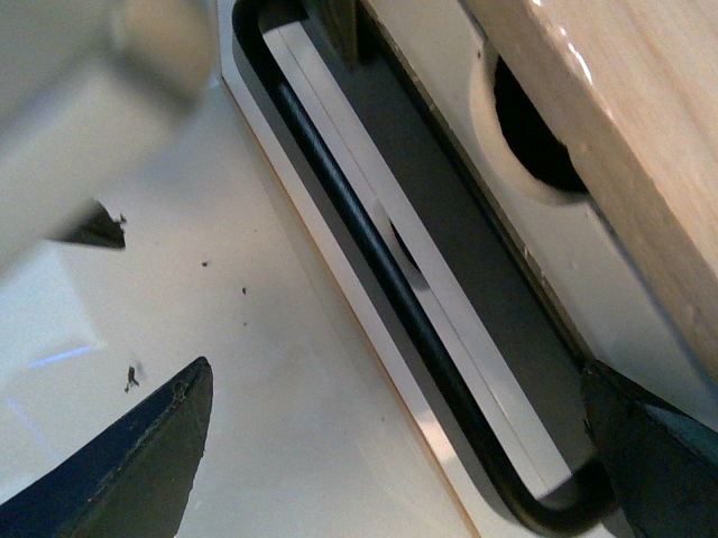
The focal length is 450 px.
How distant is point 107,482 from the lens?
0.212ft

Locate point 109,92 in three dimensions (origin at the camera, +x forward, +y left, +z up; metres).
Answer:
(0.082, 0.046, 0.034)

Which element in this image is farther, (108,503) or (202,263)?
(202,263)

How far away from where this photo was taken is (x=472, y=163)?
112 mm

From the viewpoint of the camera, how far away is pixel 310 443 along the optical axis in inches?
10.08

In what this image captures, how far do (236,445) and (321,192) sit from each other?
0.186 metres

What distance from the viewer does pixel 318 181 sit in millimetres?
112

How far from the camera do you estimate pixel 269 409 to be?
25.5 centimetres

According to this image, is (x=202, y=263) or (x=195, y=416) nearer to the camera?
(x=195, y=416)

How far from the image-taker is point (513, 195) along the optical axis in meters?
0.106

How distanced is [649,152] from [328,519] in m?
0.243

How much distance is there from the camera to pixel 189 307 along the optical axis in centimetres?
25.9

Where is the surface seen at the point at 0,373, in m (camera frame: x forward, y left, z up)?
(0.230, 0.186, -0.052)

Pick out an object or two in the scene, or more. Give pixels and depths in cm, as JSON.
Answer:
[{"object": "handle", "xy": [371, 248], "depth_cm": 10.9}]

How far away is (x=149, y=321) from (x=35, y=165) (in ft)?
0.605

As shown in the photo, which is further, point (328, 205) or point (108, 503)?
point (328, 205)

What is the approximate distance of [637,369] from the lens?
0.096 m

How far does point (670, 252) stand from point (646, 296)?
0.040 ft
